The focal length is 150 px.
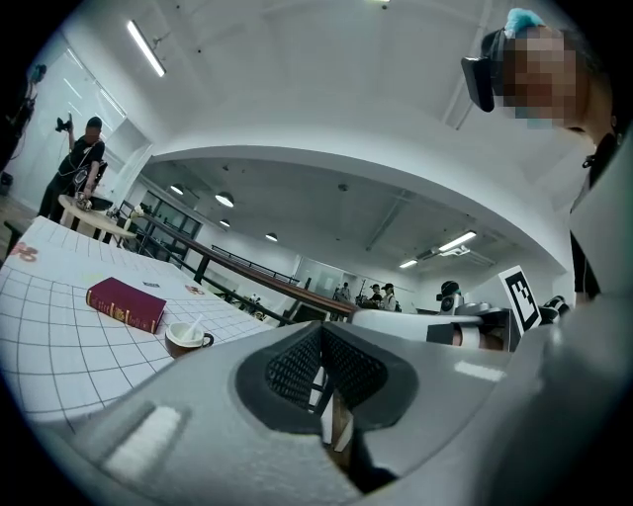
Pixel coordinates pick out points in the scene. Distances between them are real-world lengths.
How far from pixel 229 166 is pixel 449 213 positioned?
5.764 metres

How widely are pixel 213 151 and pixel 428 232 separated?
4989mm

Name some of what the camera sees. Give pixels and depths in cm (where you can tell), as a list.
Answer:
- white straw (192, 329): 29.8 cm
- book (125, 304)

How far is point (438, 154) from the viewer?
1094 millimetres

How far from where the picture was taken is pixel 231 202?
333.4cm

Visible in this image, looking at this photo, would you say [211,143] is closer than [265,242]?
Yes

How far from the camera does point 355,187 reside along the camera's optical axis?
3159 mm

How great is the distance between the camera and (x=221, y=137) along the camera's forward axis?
59.38 inches

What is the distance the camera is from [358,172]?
4.178 ft

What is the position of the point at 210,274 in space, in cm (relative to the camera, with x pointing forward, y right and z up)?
(618.8, -513.2, -112.5)

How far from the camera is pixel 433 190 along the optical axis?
106.6cm

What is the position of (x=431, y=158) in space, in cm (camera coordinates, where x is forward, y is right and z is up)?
(108.3, 108.4, 88.0)

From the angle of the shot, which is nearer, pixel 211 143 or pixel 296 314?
pixel 211 143

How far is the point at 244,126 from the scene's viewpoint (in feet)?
4.965

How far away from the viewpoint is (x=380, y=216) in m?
3.831

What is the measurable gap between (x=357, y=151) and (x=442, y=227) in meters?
3.483

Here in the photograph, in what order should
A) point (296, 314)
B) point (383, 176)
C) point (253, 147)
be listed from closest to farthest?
point (383, 176) → point (253, 147) → point (296, 314)

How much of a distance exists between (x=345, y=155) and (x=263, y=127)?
44.64 inches
